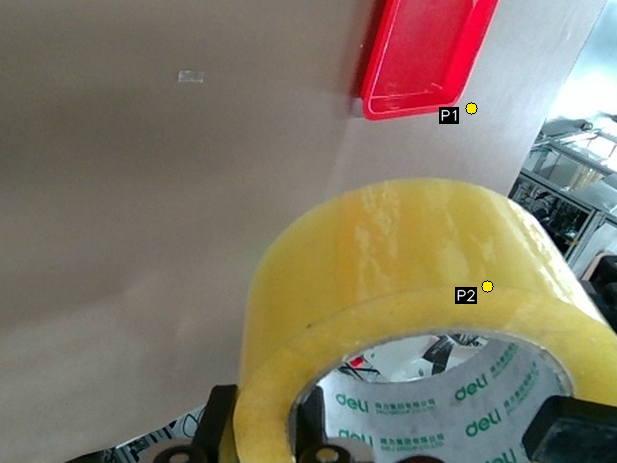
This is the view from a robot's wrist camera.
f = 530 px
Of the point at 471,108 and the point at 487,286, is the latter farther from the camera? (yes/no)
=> No.
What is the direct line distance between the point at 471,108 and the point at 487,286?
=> About 103.4 cm.
